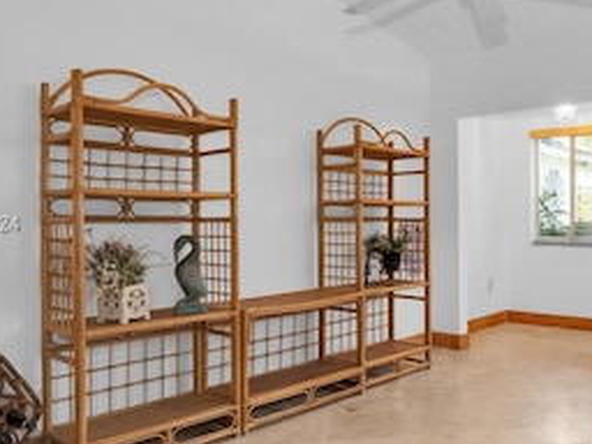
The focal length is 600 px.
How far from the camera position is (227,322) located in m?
3.64

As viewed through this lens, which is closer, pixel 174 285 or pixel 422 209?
pixel 174 285

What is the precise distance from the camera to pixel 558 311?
5732 millimetres

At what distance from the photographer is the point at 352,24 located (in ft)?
15.4

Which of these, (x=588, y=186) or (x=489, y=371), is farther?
(x=588, y=186)

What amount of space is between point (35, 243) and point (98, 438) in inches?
39.1

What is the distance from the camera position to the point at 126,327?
3.12 m

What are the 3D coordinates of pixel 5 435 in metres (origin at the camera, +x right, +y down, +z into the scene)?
(-1.16, 0.92, 3.01)

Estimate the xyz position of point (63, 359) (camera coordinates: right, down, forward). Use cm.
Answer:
(-100, 64, 320)

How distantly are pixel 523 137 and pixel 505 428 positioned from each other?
12.5 ft

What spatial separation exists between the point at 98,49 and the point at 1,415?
184 centimetres

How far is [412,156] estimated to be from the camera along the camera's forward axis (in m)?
4.48

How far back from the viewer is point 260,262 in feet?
13.8

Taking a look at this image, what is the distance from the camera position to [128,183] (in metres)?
3.62

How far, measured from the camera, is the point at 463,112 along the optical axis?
498 cm

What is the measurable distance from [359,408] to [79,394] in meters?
1.56

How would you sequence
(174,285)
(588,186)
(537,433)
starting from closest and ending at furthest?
(537,433)
(174,285)
(588,186)

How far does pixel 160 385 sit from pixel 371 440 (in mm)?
1262

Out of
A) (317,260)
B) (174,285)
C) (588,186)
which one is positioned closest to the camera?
(174,285)

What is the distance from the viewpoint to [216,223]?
385 cm

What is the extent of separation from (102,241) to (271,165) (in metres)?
1.20

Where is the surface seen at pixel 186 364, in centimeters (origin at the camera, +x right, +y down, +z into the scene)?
(-57, 84, 382)
